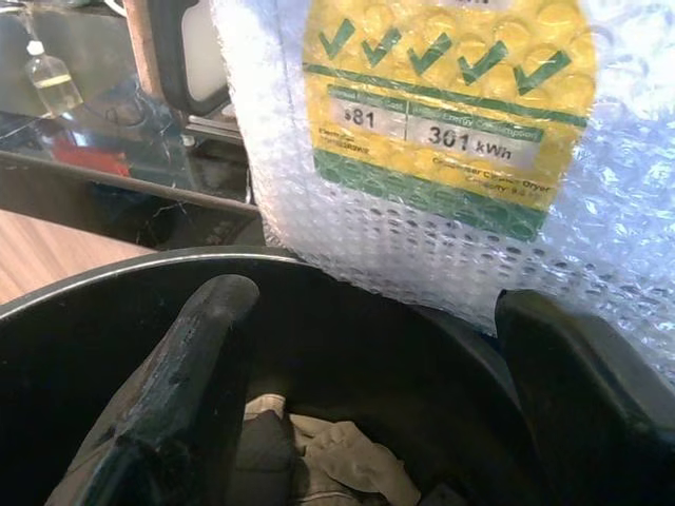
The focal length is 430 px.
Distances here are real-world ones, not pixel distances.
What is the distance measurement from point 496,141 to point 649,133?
0.04 m

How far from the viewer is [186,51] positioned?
0.27 meters

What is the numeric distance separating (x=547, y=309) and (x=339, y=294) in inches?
6.13

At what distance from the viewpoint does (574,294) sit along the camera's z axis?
0.507ft

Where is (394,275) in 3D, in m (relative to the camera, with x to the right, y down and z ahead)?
(0.025, 0.012, 0.203)

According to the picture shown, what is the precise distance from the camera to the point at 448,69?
0.385 ft

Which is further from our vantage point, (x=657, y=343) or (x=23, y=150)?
(x=23, y=150)

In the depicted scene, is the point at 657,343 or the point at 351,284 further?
the point at 351,284

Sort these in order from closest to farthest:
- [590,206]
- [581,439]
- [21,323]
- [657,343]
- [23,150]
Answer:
[581,439], [590,206], [657,343], [21,323], [23,150]

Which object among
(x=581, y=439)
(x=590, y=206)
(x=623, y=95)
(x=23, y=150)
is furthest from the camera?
(x=23, y=150)

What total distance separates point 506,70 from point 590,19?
0.02m

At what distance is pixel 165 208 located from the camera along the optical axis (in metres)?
0.40

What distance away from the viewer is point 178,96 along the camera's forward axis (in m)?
0.29

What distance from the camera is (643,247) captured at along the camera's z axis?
12.8 cm

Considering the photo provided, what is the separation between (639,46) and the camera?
9.6cm

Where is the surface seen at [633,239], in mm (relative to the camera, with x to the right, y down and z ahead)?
(88, -3, 128)

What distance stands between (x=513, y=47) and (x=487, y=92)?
13 millimetres

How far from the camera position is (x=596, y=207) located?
126mm

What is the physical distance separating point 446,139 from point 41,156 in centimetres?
43.5

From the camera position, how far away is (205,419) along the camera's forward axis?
2.44 inches

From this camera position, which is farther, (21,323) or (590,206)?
(21,323)

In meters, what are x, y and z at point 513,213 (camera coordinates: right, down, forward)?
(0.057, -0.013, 0.141)

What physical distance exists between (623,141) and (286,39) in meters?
0.10
